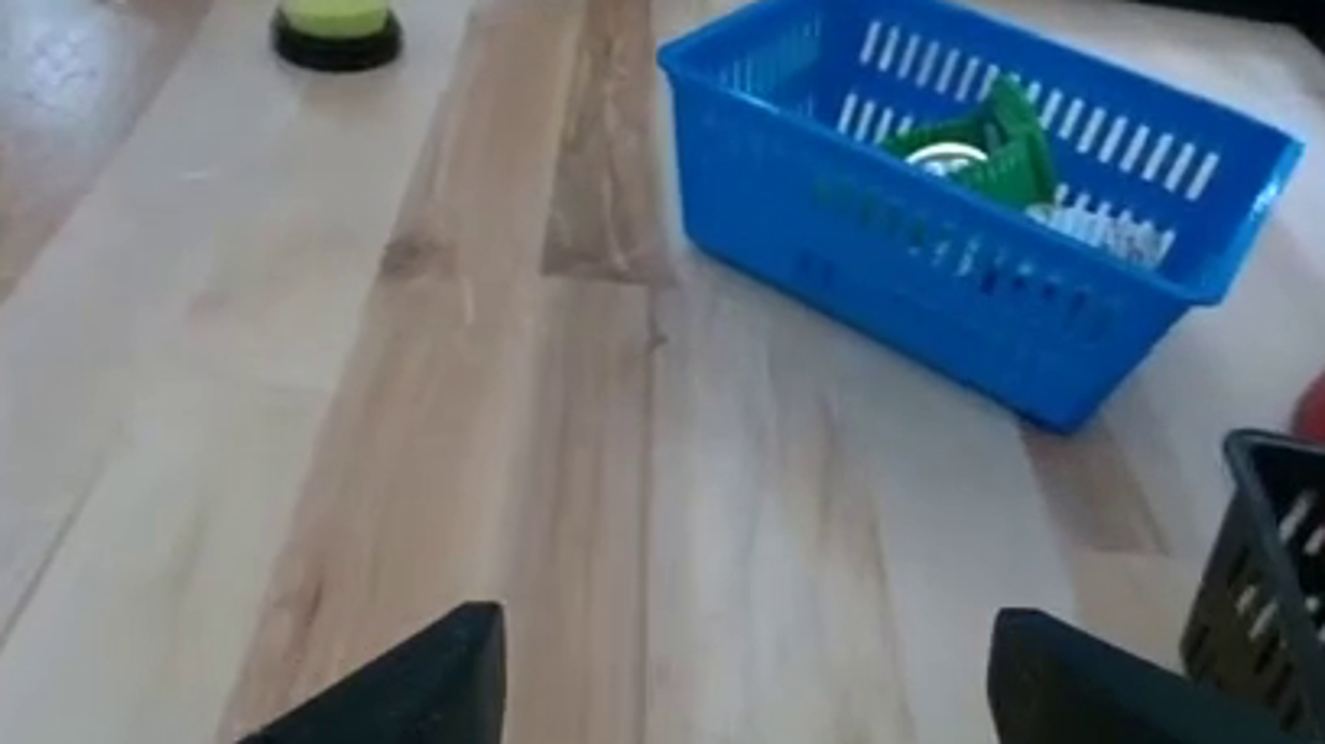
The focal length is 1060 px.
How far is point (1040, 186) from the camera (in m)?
0.291
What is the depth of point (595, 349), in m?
0.279
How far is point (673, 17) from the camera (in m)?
0.437
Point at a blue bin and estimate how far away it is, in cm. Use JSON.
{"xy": [849, 60], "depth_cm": 35.2}
